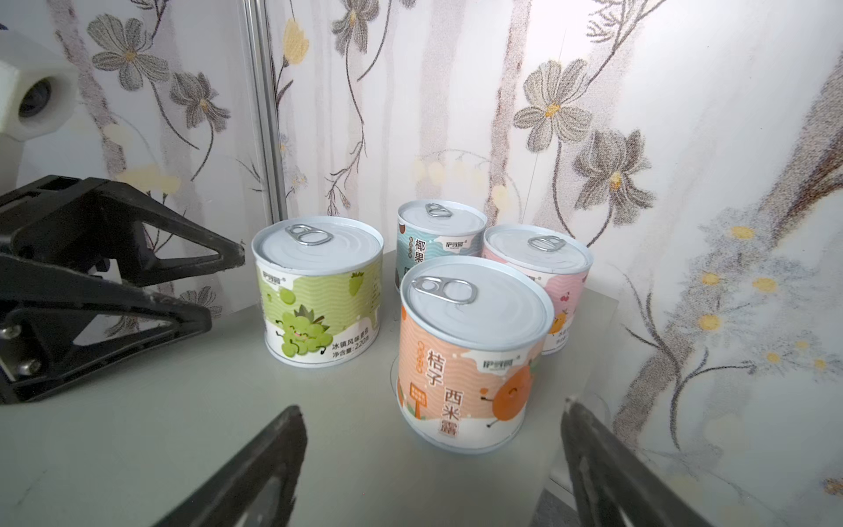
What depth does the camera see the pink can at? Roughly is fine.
The camera is 0.21 m from the pink can.

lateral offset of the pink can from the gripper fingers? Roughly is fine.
About 0.07 m right, I think.

